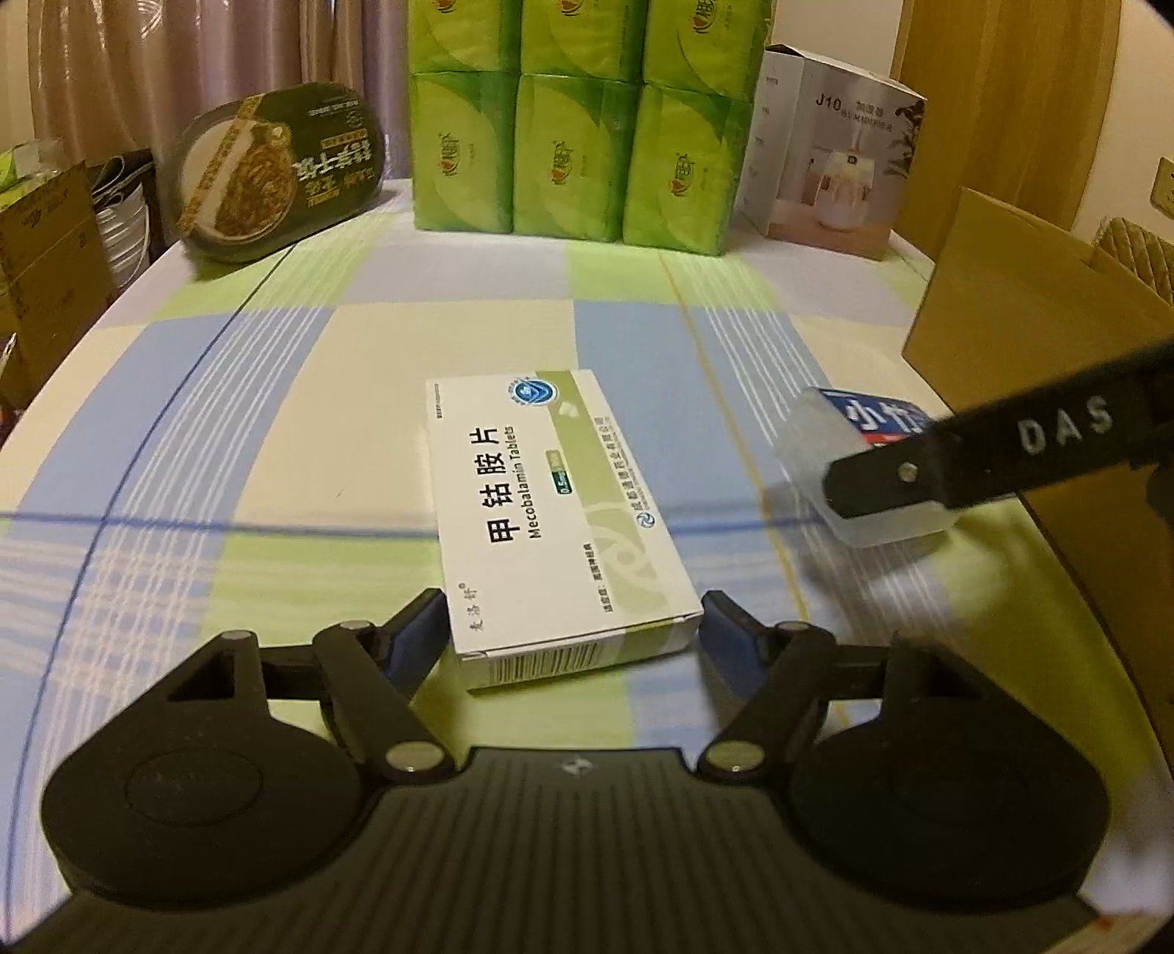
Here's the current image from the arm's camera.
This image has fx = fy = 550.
The cardboard box at <564, 574> is roughly 6.6 cm across.
The camera sees the cardboard box at <564, 574> at a depth of 14.8 cm.
